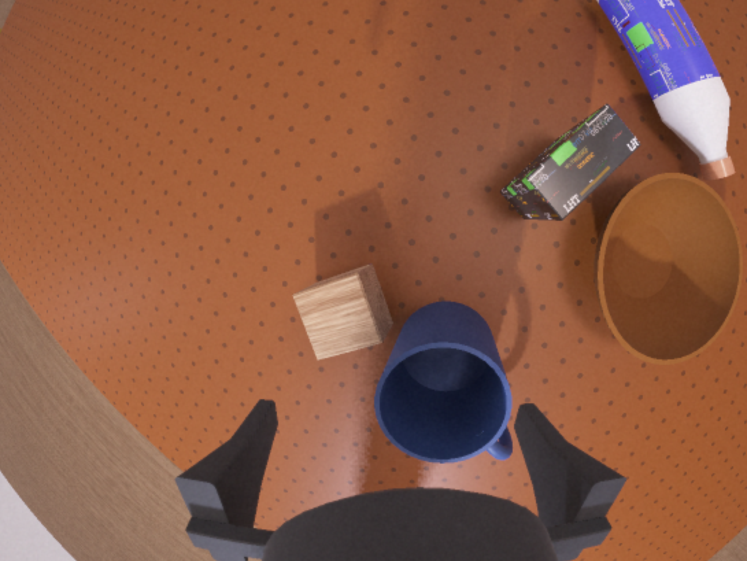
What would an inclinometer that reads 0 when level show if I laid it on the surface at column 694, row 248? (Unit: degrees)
52°

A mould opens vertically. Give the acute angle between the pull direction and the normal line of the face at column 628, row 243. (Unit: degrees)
0°

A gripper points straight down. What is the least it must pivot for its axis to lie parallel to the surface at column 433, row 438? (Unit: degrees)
0°

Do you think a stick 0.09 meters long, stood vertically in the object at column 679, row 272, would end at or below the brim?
No

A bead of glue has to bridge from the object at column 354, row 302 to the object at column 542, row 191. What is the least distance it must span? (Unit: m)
0.11 meters

